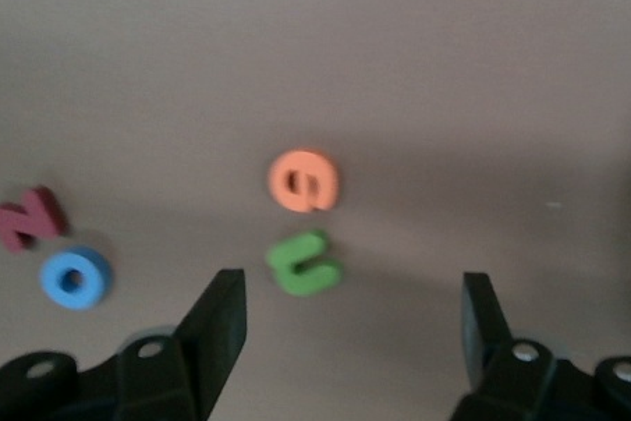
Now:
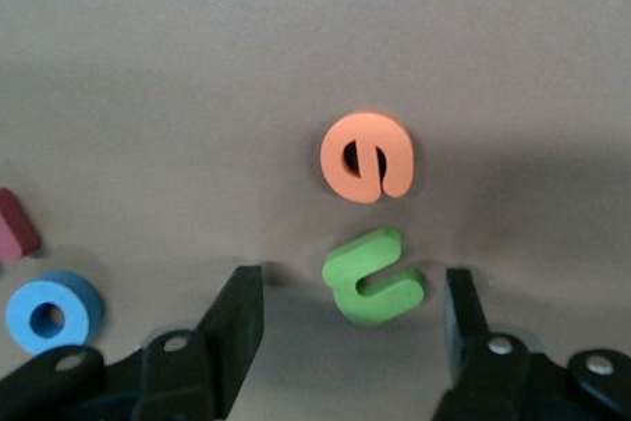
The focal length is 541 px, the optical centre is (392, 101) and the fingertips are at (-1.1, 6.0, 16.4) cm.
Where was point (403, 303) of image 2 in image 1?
[325, 281]
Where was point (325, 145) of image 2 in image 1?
[274, 171]
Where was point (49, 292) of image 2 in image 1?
[73, 261]
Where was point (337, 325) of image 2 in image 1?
[277, 294]
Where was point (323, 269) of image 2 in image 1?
[270, 256]
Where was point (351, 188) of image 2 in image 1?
[292, 202]
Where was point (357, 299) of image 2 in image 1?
[293, 277]
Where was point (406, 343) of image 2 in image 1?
[325, 308]
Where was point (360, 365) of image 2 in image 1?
[292, 324]
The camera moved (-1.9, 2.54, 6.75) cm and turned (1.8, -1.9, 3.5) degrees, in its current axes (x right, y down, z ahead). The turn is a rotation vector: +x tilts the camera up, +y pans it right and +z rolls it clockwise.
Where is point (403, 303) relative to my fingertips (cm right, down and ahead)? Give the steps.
Match in image 1: (325, 281)
Lens distortion: small
With the camera's turn undone = (325, 281) rotated by (-1.8, 1.9, -3.5) degrees = (354, 303)
Parallax in x = 354 − 403 = -49 px
Pixels from centre = 354 − 392 = -38 px
Depth = (focal length × move right − pixels from centre × move ahead) / parallax = (541 × (-1.9) − (-38) × 6.75) / (-49) = (-1027.9 − (-256.5)) / (-49) = -771.4 / (-49) = 15.7 cm
Right of the camera = (x − centre x) × depth / focal length = (403 − 392) × 15.7 / 541 = 0.3 cm
Down from the camera = (y − centre y) × depth / focal length = (303 − 101) × 15.7 / 541 = 5.9 cm
From the fingertips = (right, down, depth) − fingertips = (0.3, 5.9, 15.7) − (-1.1, 6.0, 16.4) = (1.4, -0.1, -0.7) cm
Would closing now pinch that exact spot? yes
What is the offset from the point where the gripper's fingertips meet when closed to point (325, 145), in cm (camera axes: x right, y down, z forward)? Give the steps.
Match in image 1: (274, 171)
Lens distortion: small
With the camera's turn undone = (274, 171) rotated by (-1.8, 1.9, -3.5) degrees = (297, 194)
Parallax in y = 194 − 145 = 49 px
Pixels from centre = 194 − 101 = 93 px
Depth = (focal length × move down − pixels from centre × move ahead) / parallax = (541 × 2.54 − 93 × 6.75) / 49 = (1374.14 − 627.75) / 49 = 746.39 / 49 = 15.2 cm
Right of the camera = (x − centre x) × depth / focal length = (325 − 392) × 15.2 / 541 = -1.9 cm
Down from the camera = (y − centre y) × depth / focal length = (145 − 101) × 15.2 / 541 = 1.2 cm
From the fingertips = (right, down, depth) − fingertips = (-1.9, 1.2, 15.2) − (-1.1, 6.0, 16.4) = (-0.8, -4.8, -1.2) cm
Would closing now pinch that exact spot? no
